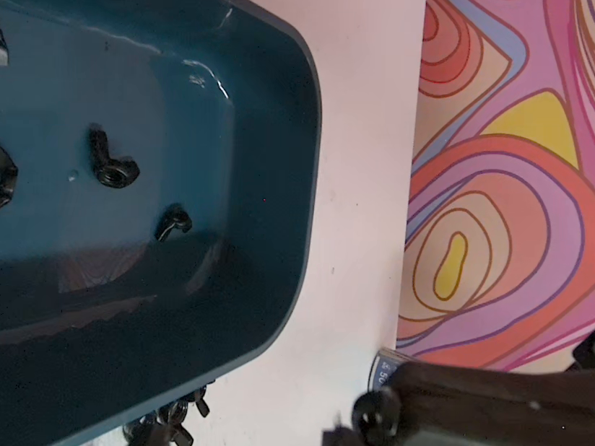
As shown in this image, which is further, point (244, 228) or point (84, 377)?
point (244, 228)

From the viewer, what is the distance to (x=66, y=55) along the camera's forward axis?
0.664 feet

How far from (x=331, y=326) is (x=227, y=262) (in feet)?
0.708

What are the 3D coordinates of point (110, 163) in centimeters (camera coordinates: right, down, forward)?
(-9.2, -2.8, 22.8)

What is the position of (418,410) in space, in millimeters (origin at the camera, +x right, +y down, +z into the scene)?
(26, 38, 115)

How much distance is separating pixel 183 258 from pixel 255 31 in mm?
133

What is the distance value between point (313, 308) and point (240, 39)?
0.272m

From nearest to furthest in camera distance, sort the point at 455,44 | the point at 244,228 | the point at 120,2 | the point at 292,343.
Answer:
the point at 120,2 < the point at 244,228 < the point at 292,343 < the point at 455,44

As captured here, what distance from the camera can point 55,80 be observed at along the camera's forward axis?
200 mm

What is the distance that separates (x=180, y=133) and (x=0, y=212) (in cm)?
11.0

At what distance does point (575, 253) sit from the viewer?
0.630m

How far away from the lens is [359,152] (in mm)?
498

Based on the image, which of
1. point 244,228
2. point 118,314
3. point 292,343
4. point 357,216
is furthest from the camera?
point 357,216

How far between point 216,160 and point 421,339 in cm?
52.8

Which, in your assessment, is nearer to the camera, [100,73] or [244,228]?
[100,73]

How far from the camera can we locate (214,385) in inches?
13.58

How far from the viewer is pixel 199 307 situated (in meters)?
0.294

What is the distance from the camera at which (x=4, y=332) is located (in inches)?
7.90

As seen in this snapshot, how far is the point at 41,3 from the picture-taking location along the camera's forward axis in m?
0.183

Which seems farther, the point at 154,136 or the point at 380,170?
the point at 380,170

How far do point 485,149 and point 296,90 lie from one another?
0.455 meters

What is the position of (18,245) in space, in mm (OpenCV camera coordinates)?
(-122, 9, 200)

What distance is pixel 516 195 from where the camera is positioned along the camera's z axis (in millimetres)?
654
